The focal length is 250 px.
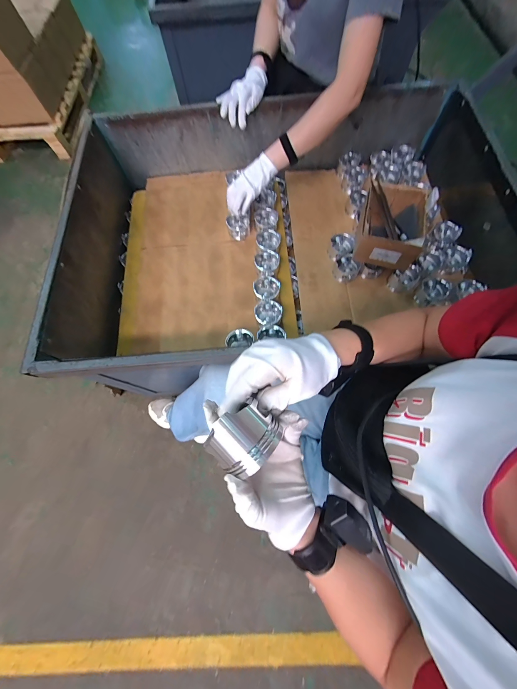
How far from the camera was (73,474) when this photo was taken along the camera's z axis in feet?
3.555

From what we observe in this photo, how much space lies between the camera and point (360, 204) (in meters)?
0.806

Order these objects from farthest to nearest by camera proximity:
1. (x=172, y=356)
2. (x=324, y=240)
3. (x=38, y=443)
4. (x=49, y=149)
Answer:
(x=49, y=149)
(x=38, y=443)
(x=324, y=240)
(x=172, y=356)

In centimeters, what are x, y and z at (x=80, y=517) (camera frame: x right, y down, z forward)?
(-72.4, 70.2, 102.5)

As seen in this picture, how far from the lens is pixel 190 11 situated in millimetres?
884

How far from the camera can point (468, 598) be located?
0.171 meters

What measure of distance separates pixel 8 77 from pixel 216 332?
6.510ft

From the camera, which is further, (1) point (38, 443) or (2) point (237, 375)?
(1) point (38, 443)

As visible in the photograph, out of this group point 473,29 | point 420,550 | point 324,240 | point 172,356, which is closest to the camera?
point 420,550

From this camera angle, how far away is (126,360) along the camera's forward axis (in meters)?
0.487

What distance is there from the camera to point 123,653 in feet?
2.835

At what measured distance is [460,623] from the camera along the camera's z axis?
0.170m

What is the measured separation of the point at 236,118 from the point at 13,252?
1.572m

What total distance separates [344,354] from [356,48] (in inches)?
27.64

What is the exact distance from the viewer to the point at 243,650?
0.848 m

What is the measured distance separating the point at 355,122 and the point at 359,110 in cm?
3.6

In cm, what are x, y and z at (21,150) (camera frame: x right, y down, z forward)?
(-151.6, -124.2, 161.4)

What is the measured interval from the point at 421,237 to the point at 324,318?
30.1 centimetres

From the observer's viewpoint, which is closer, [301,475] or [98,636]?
[301,475]

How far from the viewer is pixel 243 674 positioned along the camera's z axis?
838 millimetres

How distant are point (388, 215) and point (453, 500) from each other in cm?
72.5

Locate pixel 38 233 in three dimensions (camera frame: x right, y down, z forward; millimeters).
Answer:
(-1316, -665, 1513)

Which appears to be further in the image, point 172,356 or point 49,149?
point 49,149
